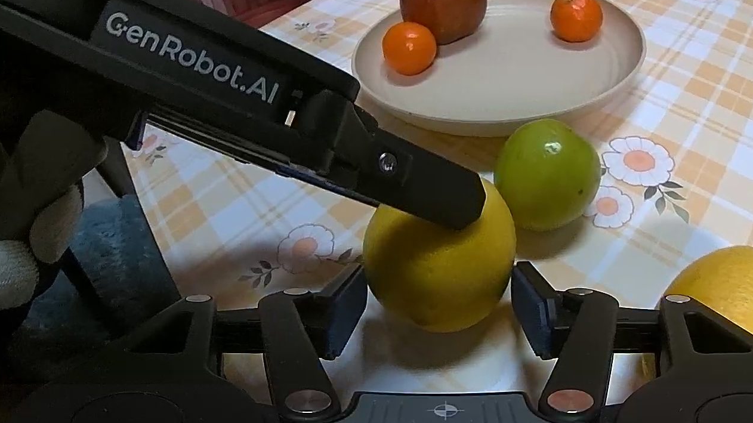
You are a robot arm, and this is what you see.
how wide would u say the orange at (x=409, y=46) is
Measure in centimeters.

3.7 cm.

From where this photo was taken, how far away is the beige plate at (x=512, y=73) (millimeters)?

293 mm.

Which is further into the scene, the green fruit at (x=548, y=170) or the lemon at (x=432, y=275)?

The green fruit.

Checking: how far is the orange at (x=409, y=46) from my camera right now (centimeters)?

29.0 cm.

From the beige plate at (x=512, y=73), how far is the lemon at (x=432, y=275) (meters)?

0.190 m.

